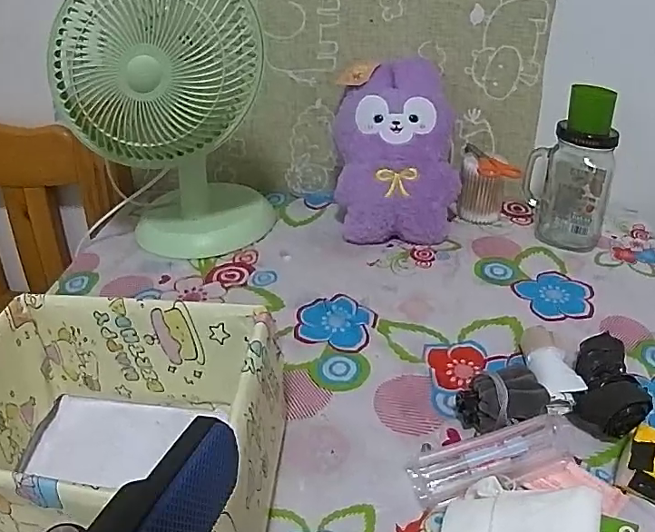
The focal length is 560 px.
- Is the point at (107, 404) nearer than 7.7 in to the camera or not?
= No
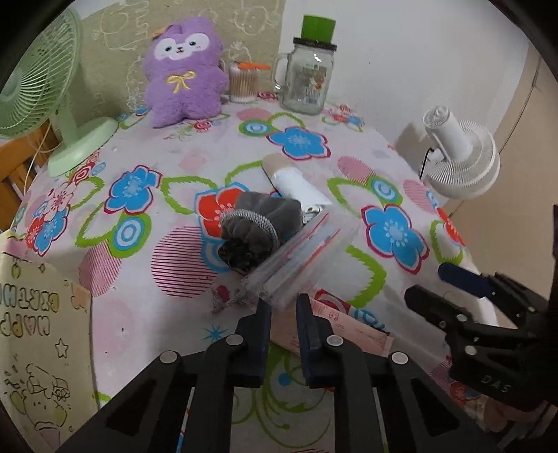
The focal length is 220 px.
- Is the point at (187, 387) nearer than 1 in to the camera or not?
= No
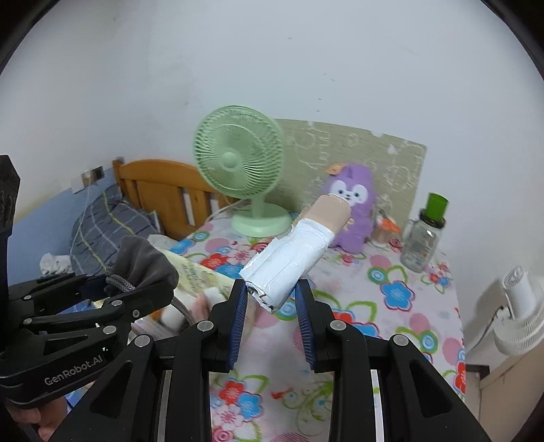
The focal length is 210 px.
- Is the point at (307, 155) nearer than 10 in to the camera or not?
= No
